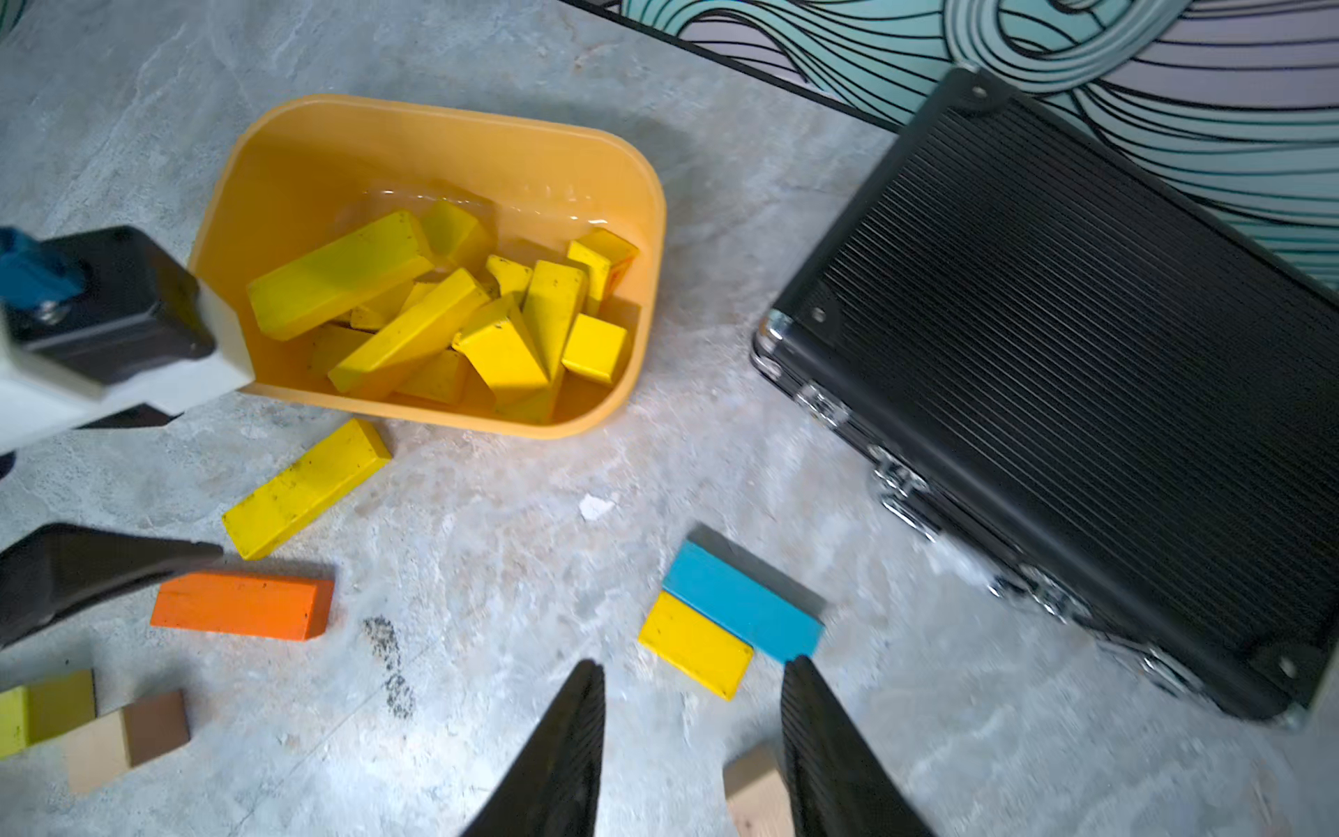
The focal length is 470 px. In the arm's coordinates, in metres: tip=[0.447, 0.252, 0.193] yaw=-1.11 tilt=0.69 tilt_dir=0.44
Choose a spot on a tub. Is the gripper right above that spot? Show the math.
Tub: pixel (304, 160)
Going straight down, the gripper lands at: (674, 586)
Gap right in the picture: about -0.240 m
Gap up in the picture: about 0.243 m
Picture right, in the arm's axes = (cos(yaw), sin(yaw)) = (cos(-1.11), sin(-1.11)) = (0.445, -0.896)
Picture up, in the arm's axes = (-sin(yaw), cos(yaw)) = (0.896, 0.445)
Move = gap right * picture right + gap up * picture up = -0.240 * (0.445, -0.896) + 0.243 * (0.896, 0.445) = (0.111, 0.323) m
Goal = tip + move = (0.447, 0.252) + (0.111, 0.323) = (0.558, 0.575) m
Distance to move = sqrt(0.111^2 + 0.323^2) = 0.342 m
Lined up (within 0.02 m)? 0.342 >= 0.02, so no
